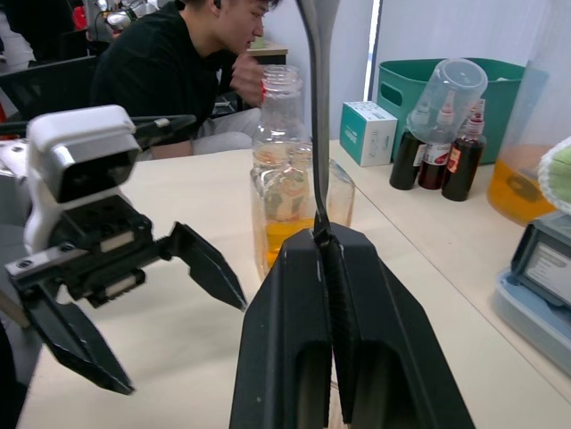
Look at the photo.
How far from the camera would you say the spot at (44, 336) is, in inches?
roughly 6.2 inches

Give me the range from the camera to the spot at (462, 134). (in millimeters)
roughly 472 millimeters

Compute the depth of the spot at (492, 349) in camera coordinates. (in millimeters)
roughly 308 millimeters

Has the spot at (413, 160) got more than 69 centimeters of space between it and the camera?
no

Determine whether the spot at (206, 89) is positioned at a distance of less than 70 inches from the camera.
yes

